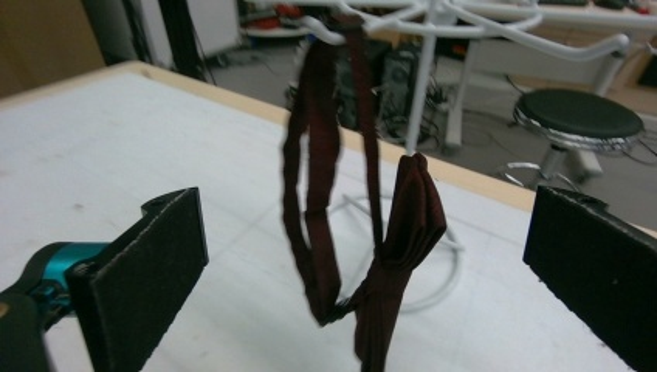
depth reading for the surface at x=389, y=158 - 419 millimetres
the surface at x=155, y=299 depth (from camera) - 66 millimetres
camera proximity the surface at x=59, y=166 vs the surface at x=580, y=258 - the surface at x=580, y=258
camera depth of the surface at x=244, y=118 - 480 millimetres
